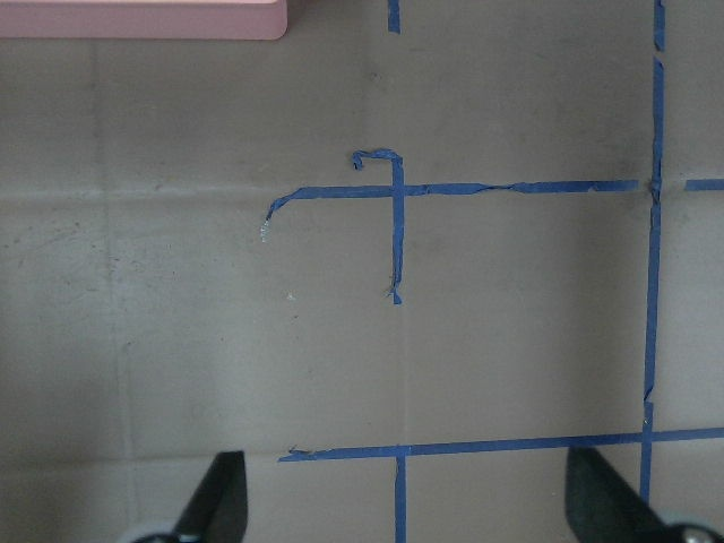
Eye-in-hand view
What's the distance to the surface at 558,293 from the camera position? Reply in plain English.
Looks like 0.487 metres.
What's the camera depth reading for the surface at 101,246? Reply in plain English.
0.456 metres from the camera.
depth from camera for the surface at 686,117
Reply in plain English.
Depth: 0.475 metres.
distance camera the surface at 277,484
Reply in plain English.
It's about 0.492 metres away.
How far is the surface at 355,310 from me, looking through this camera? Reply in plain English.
Depth: 0.477 metres.
